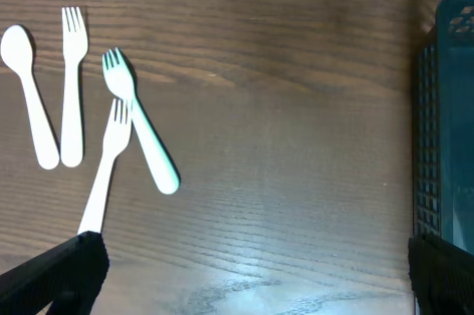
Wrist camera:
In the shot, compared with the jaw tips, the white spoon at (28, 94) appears higher.
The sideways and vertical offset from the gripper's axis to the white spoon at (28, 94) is 23.8cm left and 4.0cm down.
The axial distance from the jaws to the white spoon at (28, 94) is 25.5cm.
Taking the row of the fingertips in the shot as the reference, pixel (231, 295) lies below it.
